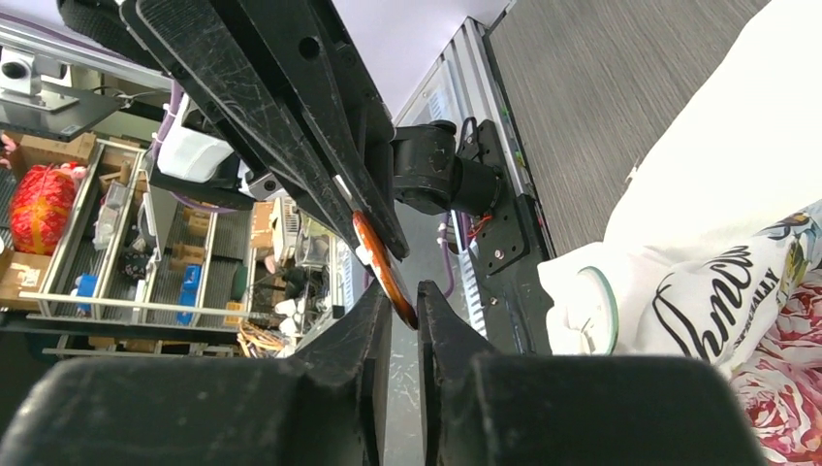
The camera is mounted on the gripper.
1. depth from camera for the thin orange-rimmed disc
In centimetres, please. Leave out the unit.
12.5
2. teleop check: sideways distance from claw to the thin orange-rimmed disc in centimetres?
left: 0.4
